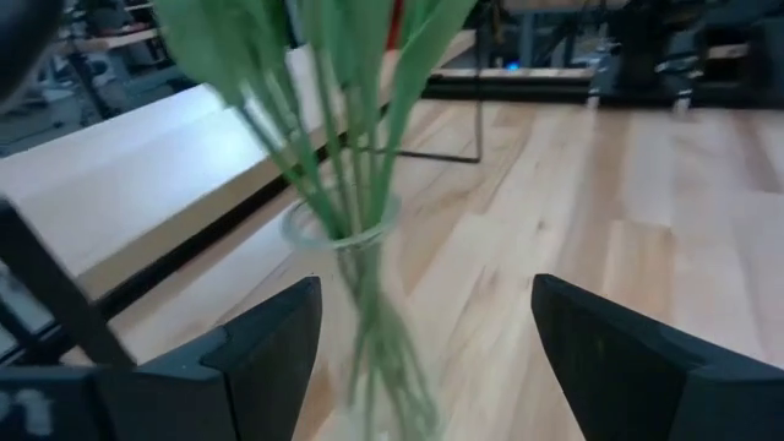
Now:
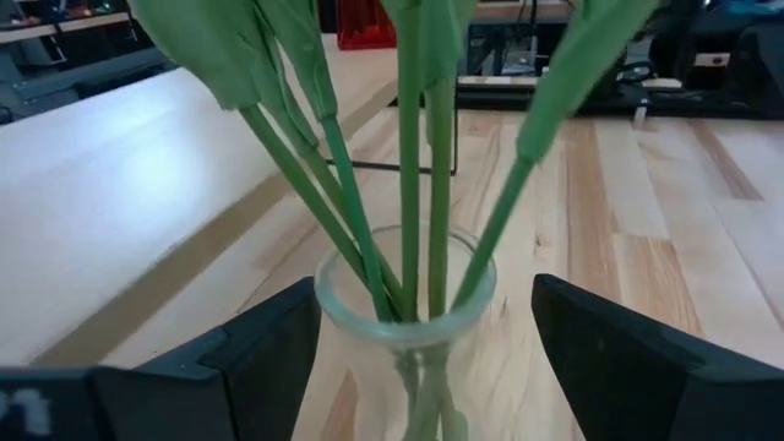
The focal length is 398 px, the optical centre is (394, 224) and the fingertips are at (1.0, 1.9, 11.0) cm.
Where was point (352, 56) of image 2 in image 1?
[384, 56]
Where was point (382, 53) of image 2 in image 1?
[397, 53]
